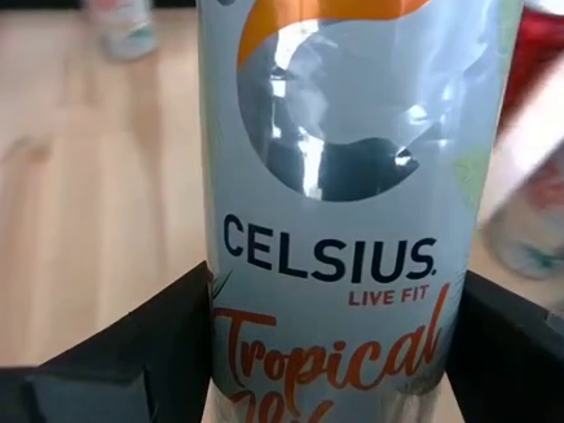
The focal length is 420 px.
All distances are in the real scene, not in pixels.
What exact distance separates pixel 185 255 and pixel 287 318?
256 millimetres

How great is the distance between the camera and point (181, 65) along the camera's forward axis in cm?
43.7

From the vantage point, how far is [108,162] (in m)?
0.359

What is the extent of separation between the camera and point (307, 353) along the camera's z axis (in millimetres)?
73

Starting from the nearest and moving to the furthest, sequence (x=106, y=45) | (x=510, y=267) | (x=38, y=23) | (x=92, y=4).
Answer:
(x=510, y=267) → (x=92, y=4) → (x=106, y=45) → (x=38, y=23)

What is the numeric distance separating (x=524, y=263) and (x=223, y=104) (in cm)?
26.2

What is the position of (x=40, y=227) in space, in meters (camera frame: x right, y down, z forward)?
(-0.181, 0.012, 0.320)

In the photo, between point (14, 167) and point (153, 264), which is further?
point (14, 167)

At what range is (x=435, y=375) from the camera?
0.082 meters

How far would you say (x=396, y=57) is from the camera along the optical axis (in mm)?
57

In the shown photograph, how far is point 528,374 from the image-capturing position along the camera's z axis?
67mm

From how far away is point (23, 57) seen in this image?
0.423m

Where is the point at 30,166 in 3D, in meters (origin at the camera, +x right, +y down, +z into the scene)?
(-0.207, -0.037, 0.350)

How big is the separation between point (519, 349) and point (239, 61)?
0.214 feet

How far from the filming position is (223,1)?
0.062 meters

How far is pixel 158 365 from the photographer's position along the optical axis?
0.067m

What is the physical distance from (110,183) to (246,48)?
0.316 meters

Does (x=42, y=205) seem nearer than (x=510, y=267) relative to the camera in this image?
No

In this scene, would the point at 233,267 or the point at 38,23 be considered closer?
the point at 233,267

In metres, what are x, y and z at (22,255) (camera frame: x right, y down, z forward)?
(-0.186, 0.032, 0.306)

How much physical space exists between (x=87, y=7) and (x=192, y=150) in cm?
16.6

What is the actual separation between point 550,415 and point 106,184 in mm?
343

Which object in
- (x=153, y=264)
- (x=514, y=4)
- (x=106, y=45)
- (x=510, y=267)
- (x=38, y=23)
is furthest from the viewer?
(x=38, y=23)
